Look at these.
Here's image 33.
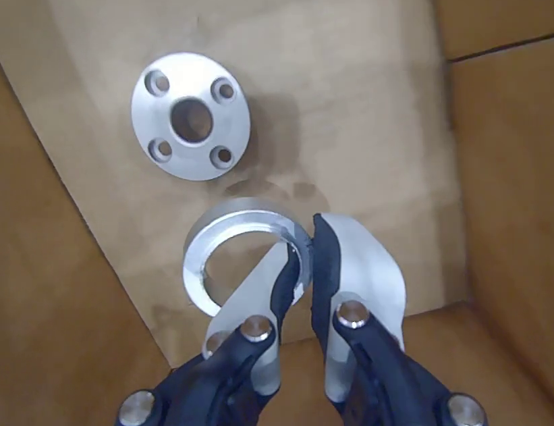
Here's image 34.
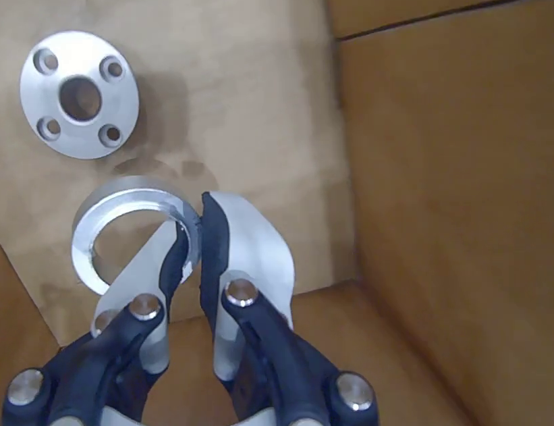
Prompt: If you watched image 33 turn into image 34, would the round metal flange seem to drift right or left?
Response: Left.

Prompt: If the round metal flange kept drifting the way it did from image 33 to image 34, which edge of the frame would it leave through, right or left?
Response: Left.

